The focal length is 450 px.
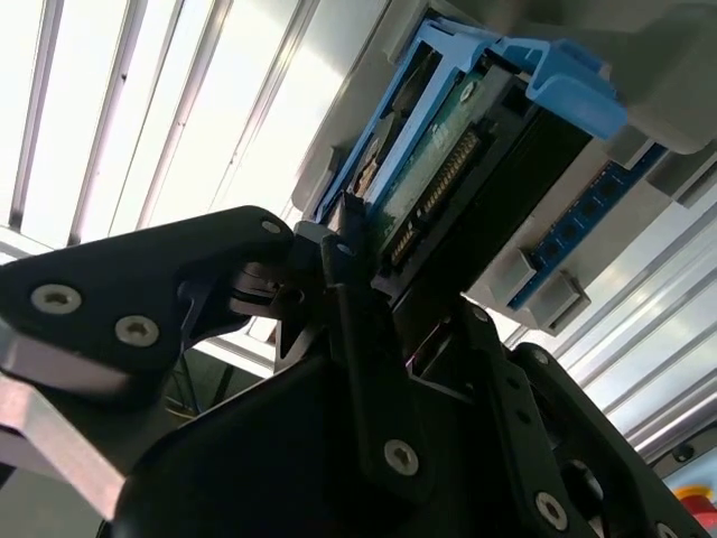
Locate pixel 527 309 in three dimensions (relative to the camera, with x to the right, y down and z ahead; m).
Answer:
(0.123, 0.031, 0.319)

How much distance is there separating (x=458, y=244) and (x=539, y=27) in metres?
0.175

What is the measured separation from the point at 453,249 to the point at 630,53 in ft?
0.280

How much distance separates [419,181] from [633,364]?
323mm

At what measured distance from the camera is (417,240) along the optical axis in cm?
11.6

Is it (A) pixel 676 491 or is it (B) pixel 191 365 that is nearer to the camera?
(A) pixel 676 491

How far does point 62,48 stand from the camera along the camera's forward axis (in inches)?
9.83

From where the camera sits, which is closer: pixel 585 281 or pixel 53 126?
pixel 53 126

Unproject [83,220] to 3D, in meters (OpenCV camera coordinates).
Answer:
(-0.190, -0.033, 0.307)

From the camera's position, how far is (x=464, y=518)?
0.226 ft

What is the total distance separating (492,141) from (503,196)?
0.042 feet

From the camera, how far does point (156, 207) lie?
0.300 m

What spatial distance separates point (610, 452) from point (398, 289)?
2.38 inches

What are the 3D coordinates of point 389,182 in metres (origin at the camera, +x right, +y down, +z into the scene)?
(0.011, -0.029, 0.151)

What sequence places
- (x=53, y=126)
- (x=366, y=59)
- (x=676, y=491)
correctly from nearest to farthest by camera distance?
(x=366, y=59) → (x=53, y=126) → (x=676, y=491)

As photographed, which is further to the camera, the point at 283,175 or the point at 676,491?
the point at 676,491

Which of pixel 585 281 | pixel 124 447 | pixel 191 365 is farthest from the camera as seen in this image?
pixel 191 365

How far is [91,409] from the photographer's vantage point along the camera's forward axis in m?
0.063

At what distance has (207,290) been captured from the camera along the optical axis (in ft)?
0.312

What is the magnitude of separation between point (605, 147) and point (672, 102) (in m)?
0.157

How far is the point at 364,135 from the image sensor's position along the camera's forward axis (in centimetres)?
22.2

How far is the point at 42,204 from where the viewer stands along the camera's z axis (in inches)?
11.86

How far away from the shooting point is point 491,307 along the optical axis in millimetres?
319
